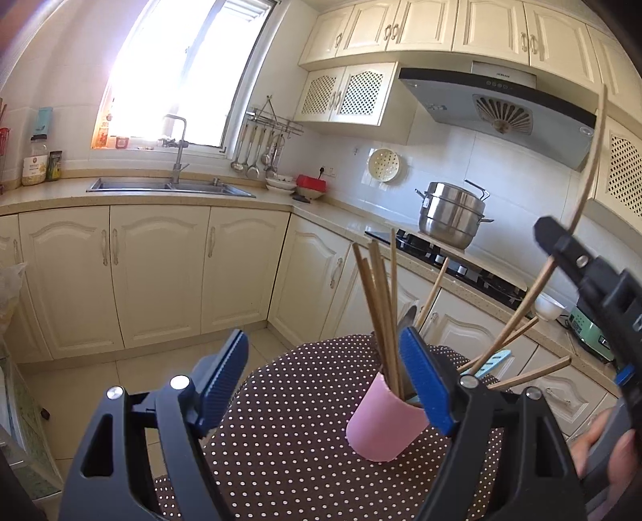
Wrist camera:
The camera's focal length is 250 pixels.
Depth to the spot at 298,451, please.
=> About 0.216m.
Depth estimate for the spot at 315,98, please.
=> About 1.426m.
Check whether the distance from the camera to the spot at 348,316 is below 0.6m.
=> No.
